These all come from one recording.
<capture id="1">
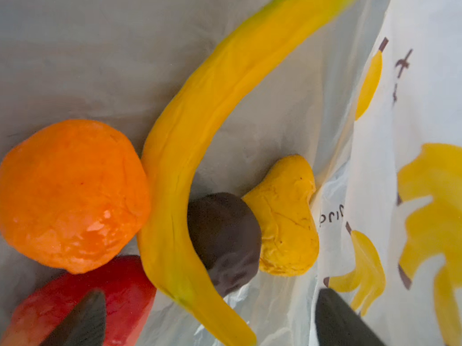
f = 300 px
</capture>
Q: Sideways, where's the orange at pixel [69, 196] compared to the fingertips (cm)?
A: left by 4.9
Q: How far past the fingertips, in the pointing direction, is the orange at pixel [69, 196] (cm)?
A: 2.7
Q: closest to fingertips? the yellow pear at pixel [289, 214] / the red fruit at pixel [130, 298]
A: red fruit
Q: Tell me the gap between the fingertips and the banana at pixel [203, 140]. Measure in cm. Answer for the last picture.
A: 7.4
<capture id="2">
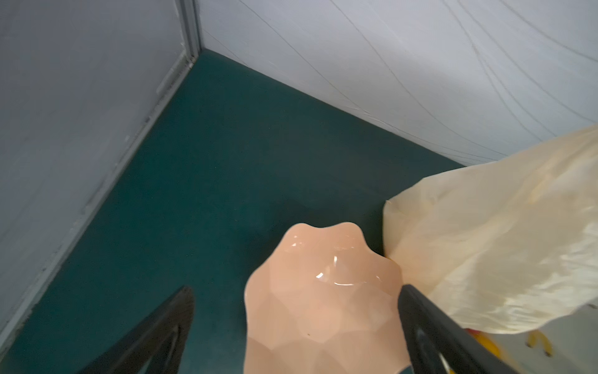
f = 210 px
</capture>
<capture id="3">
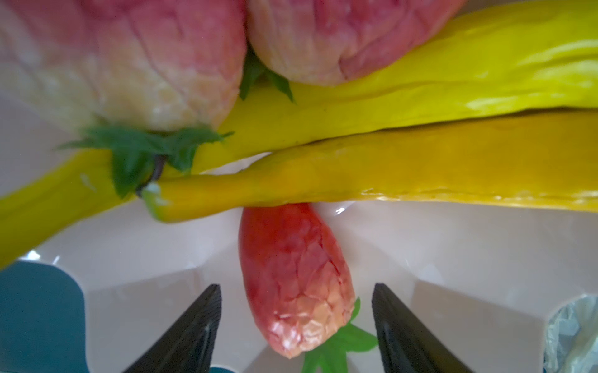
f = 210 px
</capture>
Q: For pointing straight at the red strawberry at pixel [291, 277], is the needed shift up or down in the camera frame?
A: up
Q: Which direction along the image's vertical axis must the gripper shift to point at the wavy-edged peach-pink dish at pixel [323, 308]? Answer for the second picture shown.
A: down
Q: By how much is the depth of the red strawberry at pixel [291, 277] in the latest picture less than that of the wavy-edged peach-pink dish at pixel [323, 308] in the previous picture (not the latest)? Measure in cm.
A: 25.9
